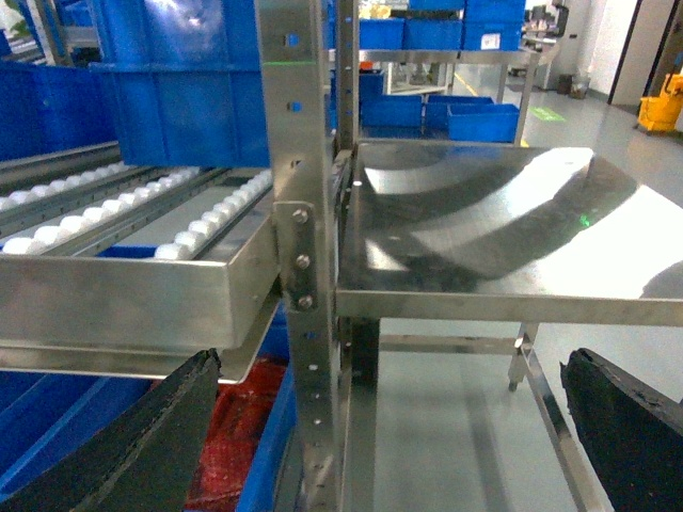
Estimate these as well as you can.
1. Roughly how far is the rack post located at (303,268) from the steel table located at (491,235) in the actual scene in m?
Roughly 0.316 m in a straight line.
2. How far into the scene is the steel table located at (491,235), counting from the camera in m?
0.614 m.
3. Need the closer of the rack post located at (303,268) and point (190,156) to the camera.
The rack post located at (303,268) is closer.
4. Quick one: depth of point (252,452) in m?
Close to 0.718 m.
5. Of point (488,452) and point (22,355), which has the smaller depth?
Closer: point (22,355)
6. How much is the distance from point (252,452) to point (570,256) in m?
Straight line: 0.580 m.
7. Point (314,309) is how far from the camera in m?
0.456 m or so.
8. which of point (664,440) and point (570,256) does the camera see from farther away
I'd go with point (570,256).
